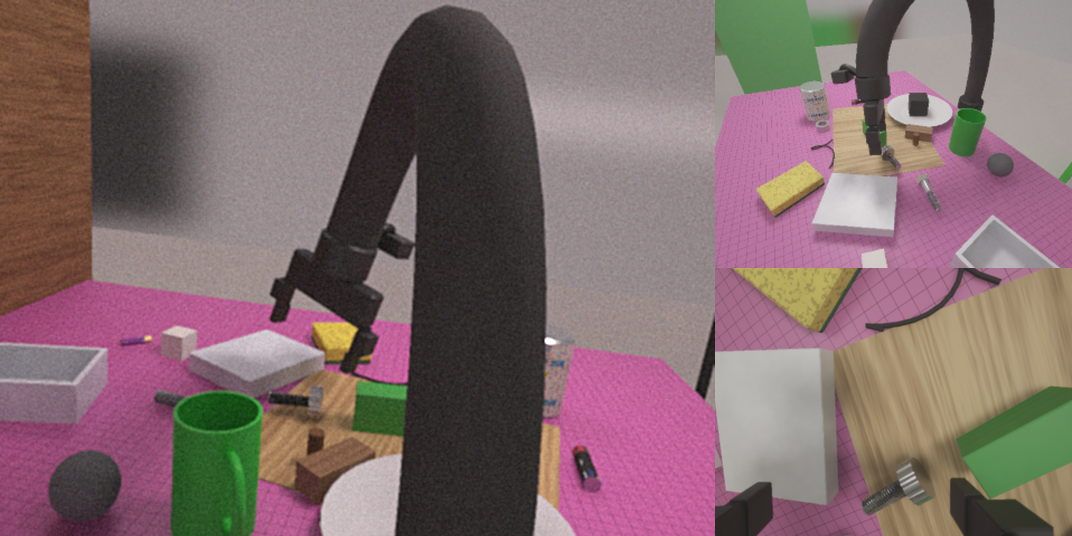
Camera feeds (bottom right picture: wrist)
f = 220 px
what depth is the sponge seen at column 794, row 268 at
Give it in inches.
7.1 inches.

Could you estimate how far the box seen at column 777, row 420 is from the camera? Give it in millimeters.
198 millimeters.

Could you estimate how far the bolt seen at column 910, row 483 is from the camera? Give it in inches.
6.7 inches.

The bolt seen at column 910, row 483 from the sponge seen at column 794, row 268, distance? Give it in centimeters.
20.0 centimeters.

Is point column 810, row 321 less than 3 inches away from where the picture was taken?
No.

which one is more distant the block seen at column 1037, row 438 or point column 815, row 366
Point column 815, row 366.

